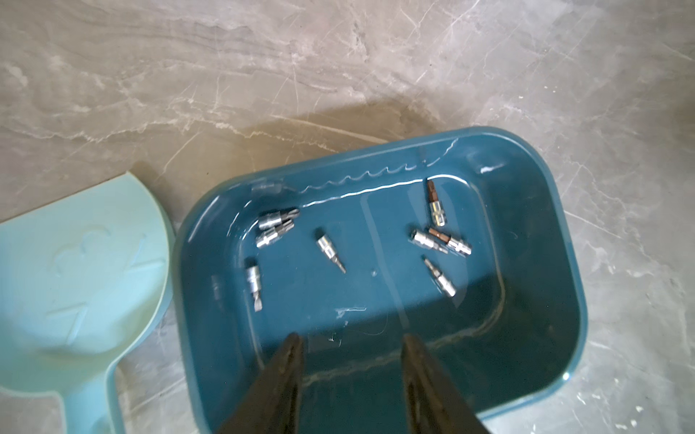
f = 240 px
Judge whether the light blue dustpan at (75, 277) lies more than 100 millimeters away from the camera.
Yep.
What is the distance between point (567, 215) and the light blue dustpan at (75, 277), measured point to point? Use mm. Leave out the unit.
435
How far is point (401, 127) from the box at (526, 337)? Use mm. Leave out the unit.
189
What is the direct line distance between point (375, 367) and point (463, 330)? Use mm. Leave out the unit.
82
I need to know which of the box at (526, 337) and point (401, 127) is farther from the camera.
point (401, 127)
